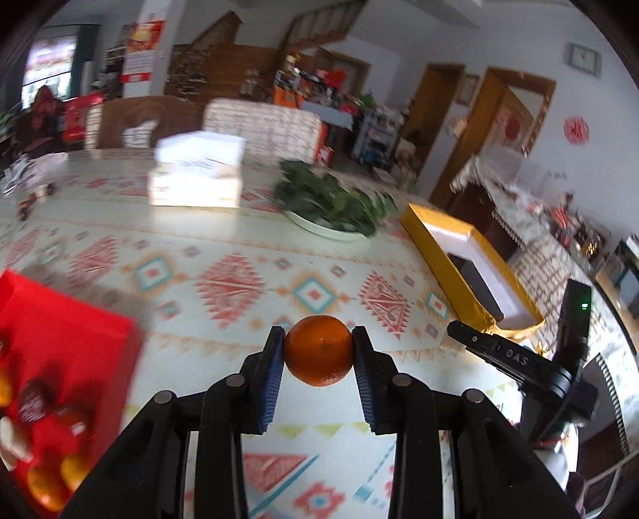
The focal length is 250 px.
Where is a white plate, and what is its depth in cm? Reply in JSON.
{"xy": [322, 231], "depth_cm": 35.3}
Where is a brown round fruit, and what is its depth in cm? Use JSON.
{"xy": [318, 346], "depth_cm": 10.4}
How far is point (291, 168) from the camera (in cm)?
40.3
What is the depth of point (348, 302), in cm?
27.9
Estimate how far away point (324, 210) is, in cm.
35.7
